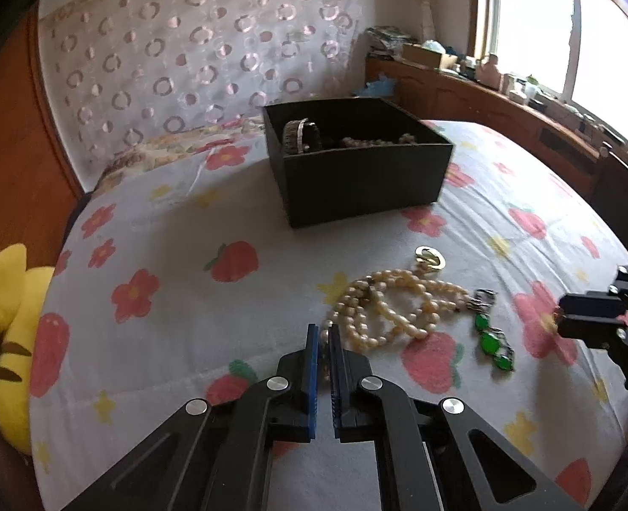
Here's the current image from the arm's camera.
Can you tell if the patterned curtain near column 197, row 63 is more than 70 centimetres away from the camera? yes
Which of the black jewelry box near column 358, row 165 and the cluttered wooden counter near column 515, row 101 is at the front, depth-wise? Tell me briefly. Should be the black jewelry box.
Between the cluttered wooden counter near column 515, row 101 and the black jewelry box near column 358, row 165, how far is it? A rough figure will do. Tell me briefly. Just about 149 centimetres.
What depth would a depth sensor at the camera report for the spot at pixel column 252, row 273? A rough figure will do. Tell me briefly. 16 centimetres, roughly.
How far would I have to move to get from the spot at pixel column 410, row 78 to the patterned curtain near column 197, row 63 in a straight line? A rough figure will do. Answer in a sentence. They're about 147 centimetres apart.
